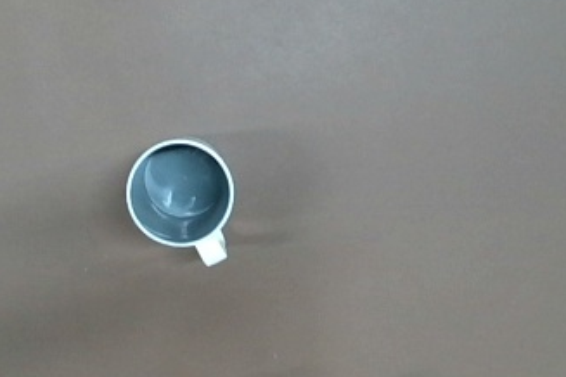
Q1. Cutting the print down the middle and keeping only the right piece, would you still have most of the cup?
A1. no

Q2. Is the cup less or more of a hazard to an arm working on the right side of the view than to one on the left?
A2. less

